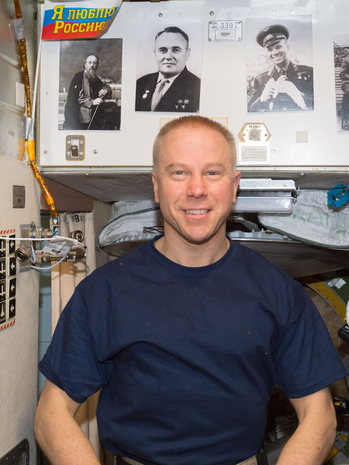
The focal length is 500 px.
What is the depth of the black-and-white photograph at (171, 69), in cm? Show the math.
Opposite edges: (167, 26), (167, 112)
Physical span ≈ 21.5 cm
Span in the image = 112 - 26 = 86 px
Depth = focal length × physical span / span in the image = 500 × 21.5 / 86 = 125.0 cm
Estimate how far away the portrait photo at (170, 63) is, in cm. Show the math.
Opposite edges: (168, 26), (168, 112)
Physical span ≈ 21.6 cm
Span in the image = 112 - 26 = 86 px
Depth = focal length × physical span / span in the image = 500 × 21.6 / 86 = 125.6 cm
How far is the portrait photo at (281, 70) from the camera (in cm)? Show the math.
Opposite edges: (280, 17), (280, 111)
Physical span ≈ 23.2 cm
Span in the image = 111 - 17 = 94 px
Depth = focal length × physical span / span in the image = 500 × 23.2 / 94 = 123.4 cm
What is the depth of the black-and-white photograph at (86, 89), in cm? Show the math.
Opposite edges: (90, 40), (90, 129)
Physical span ≈ 22.8 cm
Span in the image = 129 - 40 = 89 px
Depth = focal length × physical span / span in the image = 500 × 22.8 / 89 = 128.1 cm
